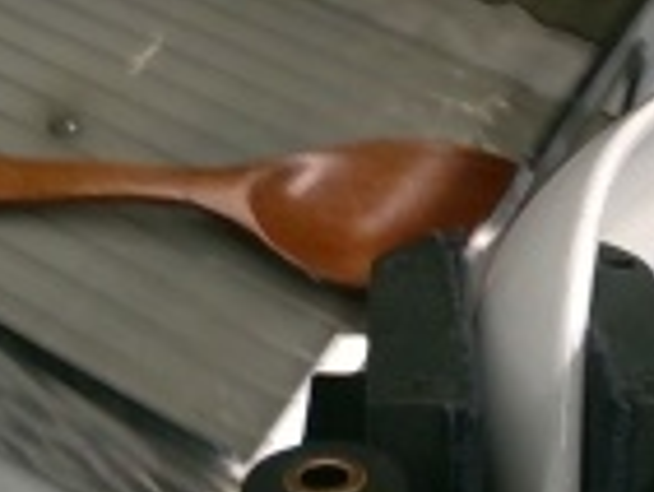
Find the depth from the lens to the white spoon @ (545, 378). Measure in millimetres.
approx. 91 mm
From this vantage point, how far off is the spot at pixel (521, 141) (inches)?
approx. 10.1 in
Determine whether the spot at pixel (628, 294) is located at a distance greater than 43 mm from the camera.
yes
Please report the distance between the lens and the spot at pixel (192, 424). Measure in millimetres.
approx. 215 mm
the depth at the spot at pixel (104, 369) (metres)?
approx. 0.223 m
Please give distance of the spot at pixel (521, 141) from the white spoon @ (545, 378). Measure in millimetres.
approx. 171 mm
